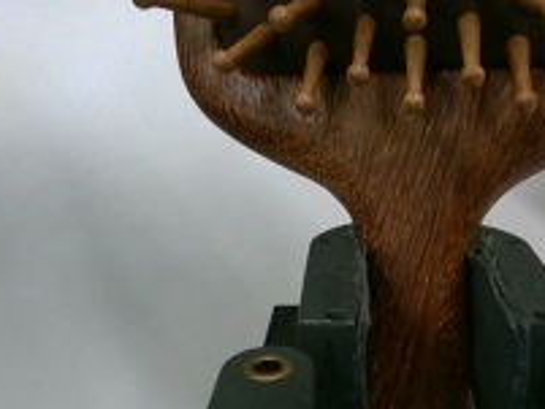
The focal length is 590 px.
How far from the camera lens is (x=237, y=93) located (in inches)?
3.39

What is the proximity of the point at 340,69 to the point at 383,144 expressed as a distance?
0.041 feet

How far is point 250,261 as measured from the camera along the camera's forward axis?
0.238m

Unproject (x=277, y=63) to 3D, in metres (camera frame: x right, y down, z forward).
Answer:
(0.001, -0.020, 0.085)

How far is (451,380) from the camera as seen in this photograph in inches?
3.03

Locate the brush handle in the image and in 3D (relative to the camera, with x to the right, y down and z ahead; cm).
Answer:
(418,307), at (2.0, 1.4, 7.8)

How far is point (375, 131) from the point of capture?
3.08 inches

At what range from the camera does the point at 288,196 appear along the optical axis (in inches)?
10.49

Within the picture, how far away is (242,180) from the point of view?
0.909 ft

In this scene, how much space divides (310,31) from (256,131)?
1.6cm

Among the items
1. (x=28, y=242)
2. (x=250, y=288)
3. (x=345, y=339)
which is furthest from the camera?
(x=28, y=242)

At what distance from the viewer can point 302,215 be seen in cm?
25.6

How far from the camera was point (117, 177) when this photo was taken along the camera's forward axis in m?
0.287

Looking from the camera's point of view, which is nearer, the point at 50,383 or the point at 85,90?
the point at 50,383

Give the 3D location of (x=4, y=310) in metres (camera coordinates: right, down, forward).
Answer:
(-0.097, 0.039, 0.232)

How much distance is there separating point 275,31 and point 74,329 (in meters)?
0.170

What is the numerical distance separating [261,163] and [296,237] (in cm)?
5.3

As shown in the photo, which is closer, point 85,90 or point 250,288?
point 250,288
